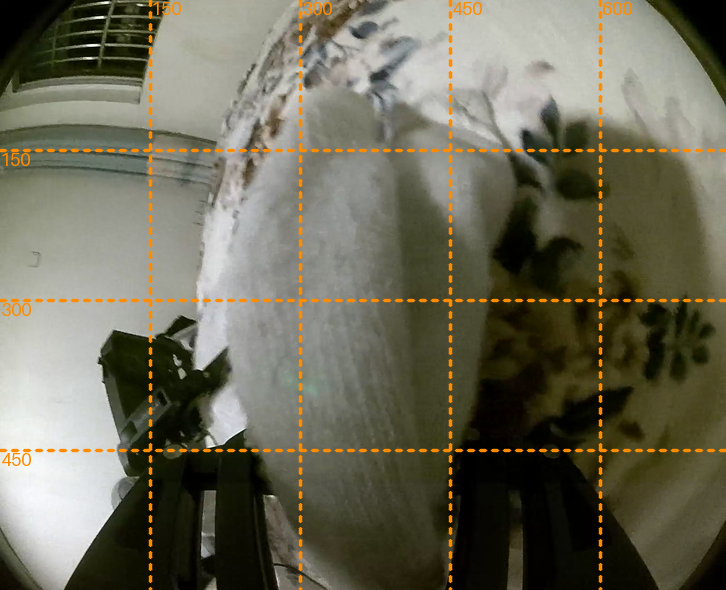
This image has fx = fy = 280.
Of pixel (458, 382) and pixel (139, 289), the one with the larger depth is pixel (139, 289).
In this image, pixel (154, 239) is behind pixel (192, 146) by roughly 7.8 inches.
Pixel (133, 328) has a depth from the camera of 48.1 inches.
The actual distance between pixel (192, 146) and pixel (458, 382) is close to 66.1 inches.
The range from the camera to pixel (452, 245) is 3.0 inches.
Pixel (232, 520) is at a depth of 2.0 inches.
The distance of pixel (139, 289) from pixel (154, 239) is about 12.7 inches.
